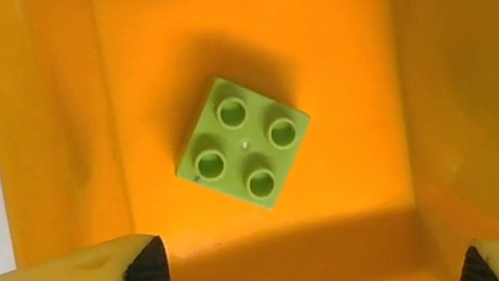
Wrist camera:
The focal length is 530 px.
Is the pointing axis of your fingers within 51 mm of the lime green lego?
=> yes
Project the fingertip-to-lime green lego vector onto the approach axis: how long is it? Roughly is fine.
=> ~63 mm
